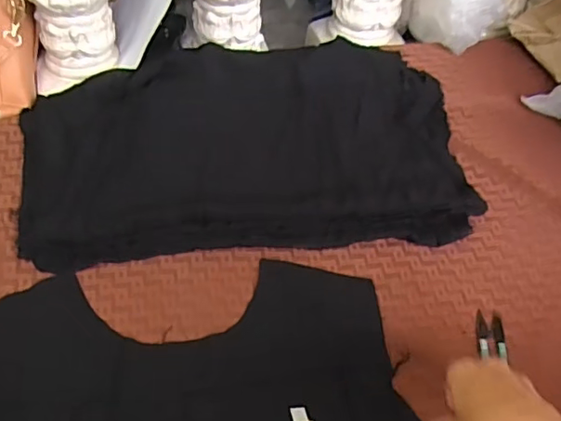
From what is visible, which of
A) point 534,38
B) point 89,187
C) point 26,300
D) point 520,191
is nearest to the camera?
point 26,300

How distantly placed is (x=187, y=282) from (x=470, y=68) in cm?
49.1

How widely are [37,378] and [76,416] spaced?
0.05 m

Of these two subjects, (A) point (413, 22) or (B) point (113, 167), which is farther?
(A) point (413, 22)

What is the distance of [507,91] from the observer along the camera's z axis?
73.8cm

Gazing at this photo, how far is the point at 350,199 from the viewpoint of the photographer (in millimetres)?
600

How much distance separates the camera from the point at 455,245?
2.022 feet

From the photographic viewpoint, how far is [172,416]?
0.46 meters

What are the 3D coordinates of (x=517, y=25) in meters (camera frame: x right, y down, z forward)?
(0.334, -0.261, 0.802)

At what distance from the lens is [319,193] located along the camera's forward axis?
0.60 metres

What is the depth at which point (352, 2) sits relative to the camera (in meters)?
0.79

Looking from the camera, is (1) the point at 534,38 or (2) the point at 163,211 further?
(1) the point at 534,38

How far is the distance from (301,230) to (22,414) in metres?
0.31

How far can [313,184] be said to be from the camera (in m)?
0.62

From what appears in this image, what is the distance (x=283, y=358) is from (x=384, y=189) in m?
0.22

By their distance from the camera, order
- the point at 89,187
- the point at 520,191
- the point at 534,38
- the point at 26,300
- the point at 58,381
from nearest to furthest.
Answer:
1. the point at 58,381
2. the point at 26,300
3. the point at 89,187
4. the point at 520,191
5. the point at 534,38

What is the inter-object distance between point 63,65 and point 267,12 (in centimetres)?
57.6

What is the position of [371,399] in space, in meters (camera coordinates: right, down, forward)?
(0.080, 0.166, 0.488)

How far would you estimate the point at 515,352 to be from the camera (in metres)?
0.54

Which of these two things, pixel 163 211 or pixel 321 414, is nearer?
pixel 321 414

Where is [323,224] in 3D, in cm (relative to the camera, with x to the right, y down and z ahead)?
(4.6, 1.5, 59.2)

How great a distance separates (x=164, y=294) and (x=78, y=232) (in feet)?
0.35

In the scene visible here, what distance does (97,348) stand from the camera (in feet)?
1.61
